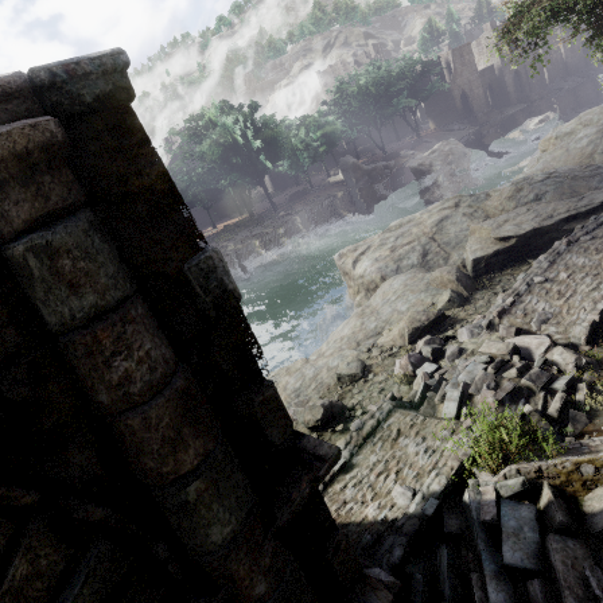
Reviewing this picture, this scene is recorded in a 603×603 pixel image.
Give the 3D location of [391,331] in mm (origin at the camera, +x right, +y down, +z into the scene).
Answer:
(2387, 763, 12041)

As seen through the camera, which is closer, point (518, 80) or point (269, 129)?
point (269, 129)

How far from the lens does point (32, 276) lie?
8.08 feet

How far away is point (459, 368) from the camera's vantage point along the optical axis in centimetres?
826

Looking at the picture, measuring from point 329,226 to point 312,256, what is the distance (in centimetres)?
680

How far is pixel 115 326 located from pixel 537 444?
6018 mm

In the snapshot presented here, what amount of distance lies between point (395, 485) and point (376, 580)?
71.4 inches

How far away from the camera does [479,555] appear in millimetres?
5148

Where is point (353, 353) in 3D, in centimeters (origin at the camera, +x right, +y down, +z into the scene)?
(137, 136, 1213)

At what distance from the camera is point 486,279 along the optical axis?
1320cm

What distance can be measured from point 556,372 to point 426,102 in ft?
223

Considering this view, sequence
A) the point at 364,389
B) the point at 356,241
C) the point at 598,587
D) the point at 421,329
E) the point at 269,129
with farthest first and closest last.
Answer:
the point at 269,129, the point at 356,241, the point at 421,329, the point at 364,389, the point at 598,587

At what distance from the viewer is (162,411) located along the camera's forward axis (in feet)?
9.53

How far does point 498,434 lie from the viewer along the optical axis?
20.6 ft

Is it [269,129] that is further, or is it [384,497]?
[269,129]

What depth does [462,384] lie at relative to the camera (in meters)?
7.66

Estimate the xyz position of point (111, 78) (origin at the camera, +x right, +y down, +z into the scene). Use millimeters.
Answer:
(-1346, -1570, 2807)

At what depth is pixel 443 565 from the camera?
5200mm

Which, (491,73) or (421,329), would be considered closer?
(421,329)

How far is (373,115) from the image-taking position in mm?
53487

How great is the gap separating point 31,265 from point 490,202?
686 inches

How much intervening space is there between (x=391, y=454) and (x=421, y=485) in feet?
2.86

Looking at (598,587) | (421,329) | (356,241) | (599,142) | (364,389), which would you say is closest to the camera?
(598,587)
